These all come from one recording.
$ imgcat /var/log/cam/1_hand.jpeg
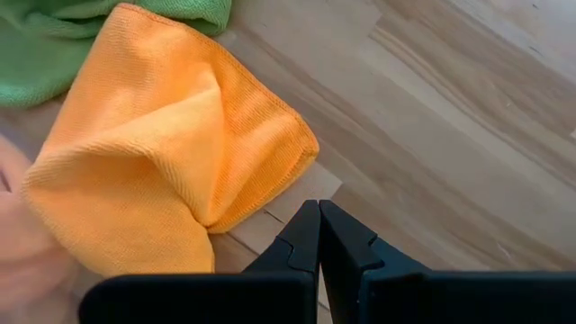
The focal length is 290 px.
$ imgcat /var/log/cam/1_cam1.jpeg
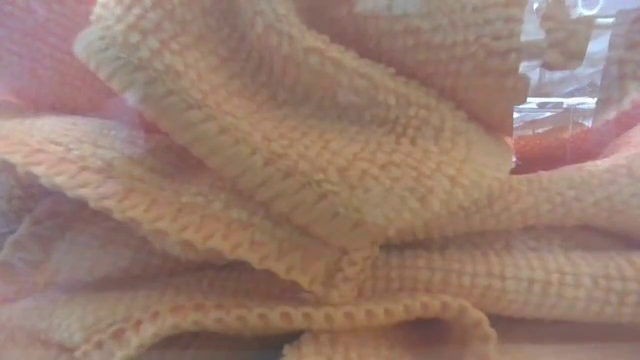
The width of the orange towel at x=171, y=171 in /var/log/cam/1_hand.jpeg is 0.174 m.
